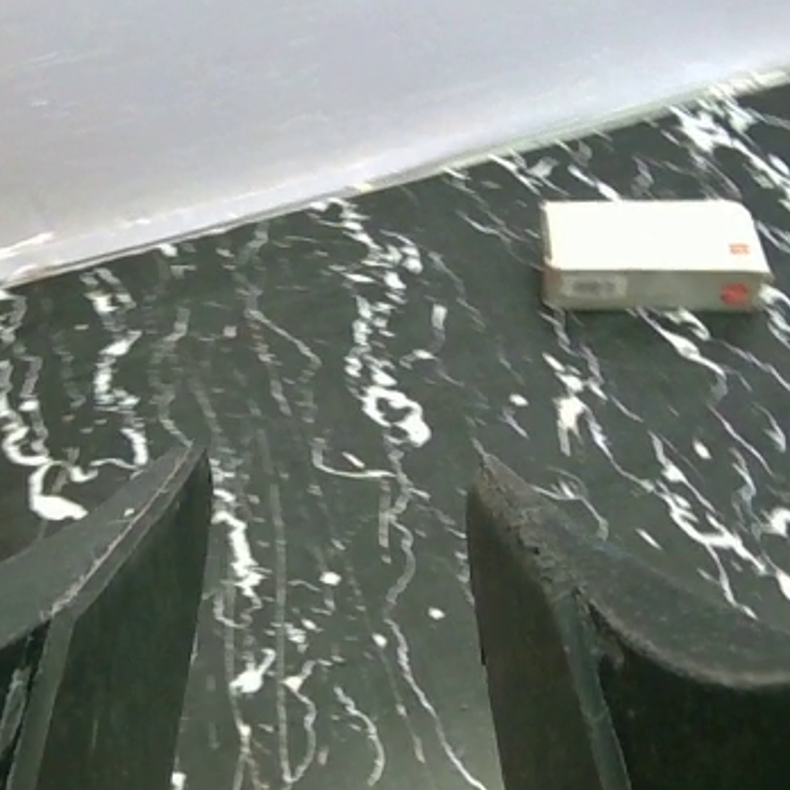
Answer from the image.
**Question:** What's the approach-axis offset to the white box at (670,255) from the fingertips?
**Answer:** 0.267 metres

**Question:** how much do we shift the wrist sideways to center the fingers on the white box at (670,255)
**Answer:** right 0.173 metres

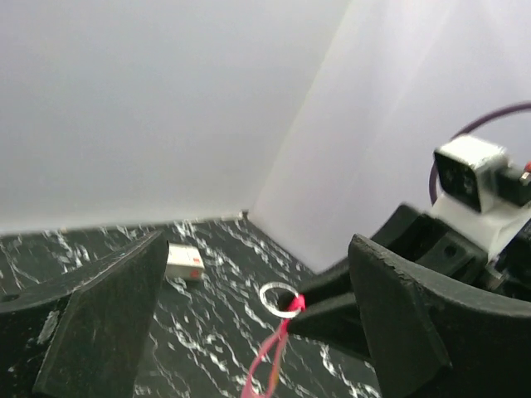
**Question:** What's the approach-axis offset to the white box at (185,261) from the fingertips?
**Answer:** 0.203 metres

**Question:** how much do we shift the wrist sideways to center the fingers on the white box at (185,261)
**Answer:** left 0.129 metres

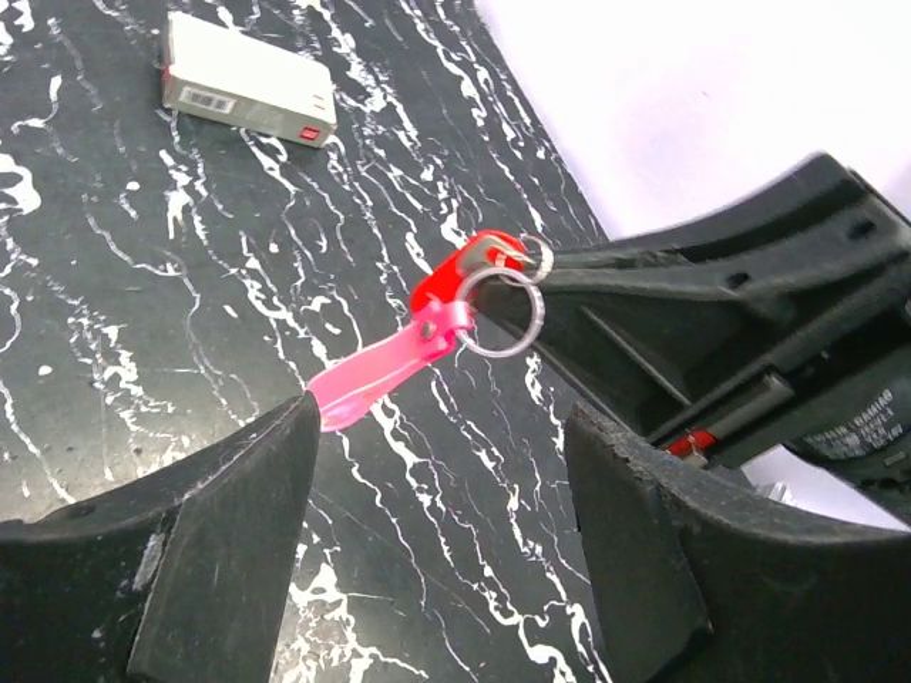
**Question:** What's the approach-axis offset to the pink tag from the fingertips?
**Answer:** 0.039 metres

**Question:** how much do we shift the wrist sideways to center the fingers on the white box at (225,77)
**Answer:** left 0.146 metres

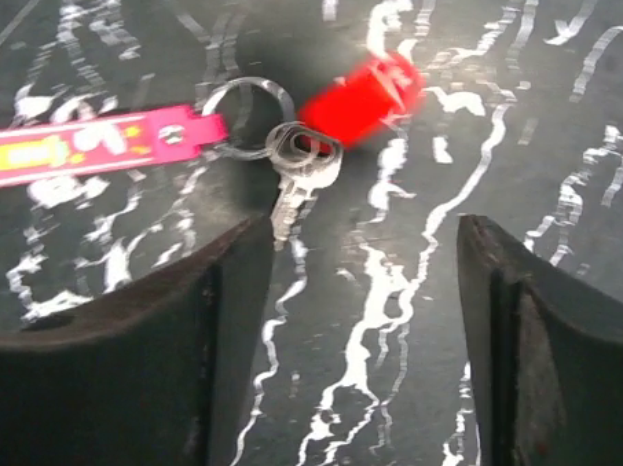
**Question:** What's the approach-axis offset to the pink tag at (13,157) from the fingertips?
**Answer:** 0.037 metres

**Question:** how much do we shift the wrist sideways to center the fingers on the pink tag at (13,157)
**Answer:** left 0.121 metres

